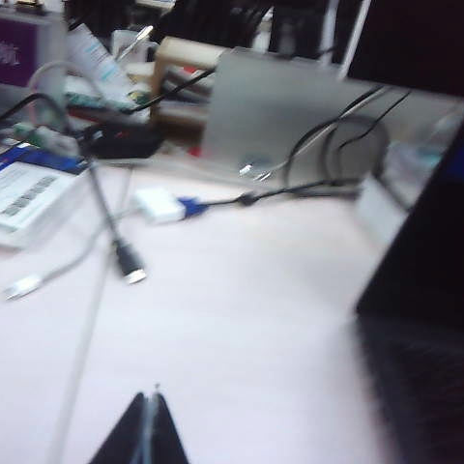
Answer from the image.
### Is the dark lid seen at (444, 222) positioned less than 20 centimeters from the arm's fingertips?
No

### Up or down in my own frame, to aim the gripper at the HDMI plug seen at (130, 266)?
Down

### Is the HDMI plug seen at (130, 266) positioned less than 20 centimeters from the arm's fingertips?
No

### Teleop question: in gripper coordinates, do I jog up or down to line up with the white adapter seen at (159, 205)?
Down

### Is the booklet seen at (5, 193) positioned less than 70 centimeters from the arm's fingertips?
Yes

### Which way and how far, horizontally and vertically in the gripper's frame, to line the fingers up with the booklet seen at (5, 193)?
Left: 18.1 centimeters, down: 10.0 centimeters

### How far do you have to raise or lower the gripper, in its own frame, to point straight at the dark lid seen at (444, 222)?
Down: 7.7 centimeters

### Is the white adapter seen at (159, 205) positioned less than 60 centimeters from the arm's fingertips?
Yes

